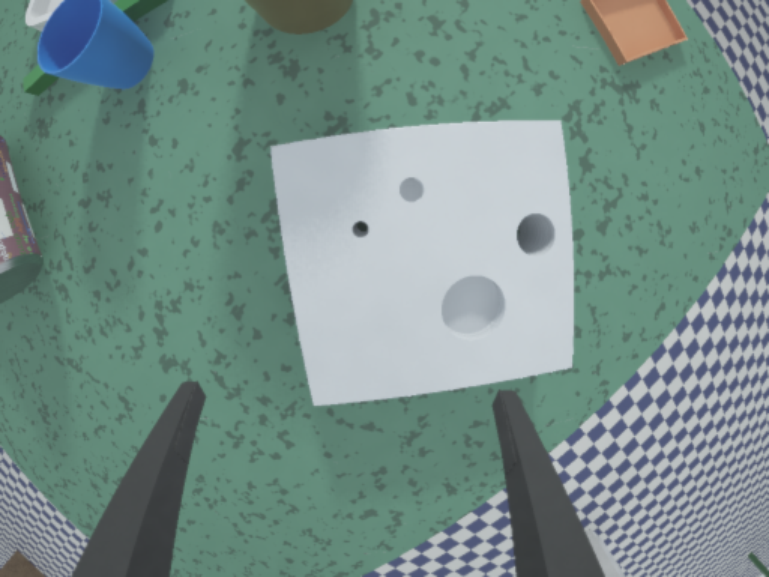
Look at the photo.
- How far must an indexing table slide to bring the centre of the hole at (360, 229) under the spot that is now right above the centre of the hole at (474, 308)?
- 61 mm
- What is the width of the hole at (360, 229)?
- 7 mm
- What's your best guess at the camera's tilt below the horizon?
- 78°
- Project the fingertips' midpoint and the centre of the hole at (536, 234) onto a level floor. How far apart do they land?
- 99 mm
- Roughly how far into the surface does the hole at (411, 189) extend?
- 6 mm
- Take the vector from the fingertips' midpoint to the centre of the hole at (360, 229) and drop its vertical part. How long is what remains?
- 55 mm
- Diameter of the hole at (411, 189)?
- 11 mm
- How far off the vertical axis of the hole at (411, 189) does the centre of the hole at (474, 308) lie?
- 59 mm
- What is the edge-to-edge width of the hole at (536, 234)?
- 20 mm
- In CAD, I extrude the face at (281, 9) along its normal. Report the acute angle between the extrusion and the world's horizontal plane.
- 8°
